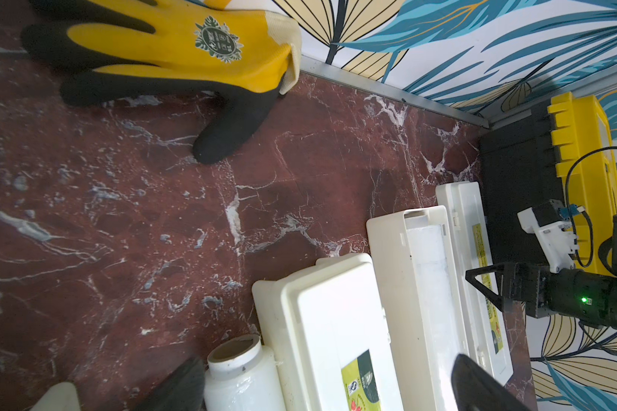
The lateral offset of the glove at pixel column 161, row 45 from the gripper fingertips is 0.13 m left.
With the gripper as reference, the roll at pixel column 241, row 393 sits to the left.
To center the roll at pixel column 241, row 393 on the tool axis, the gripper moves 0.06 m left and 0.09 m down.
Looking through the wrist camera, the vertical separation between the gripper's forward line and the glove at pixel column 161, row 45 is 0.12 m up.
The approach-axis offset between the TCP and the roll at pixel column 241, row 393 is 0.04 m.
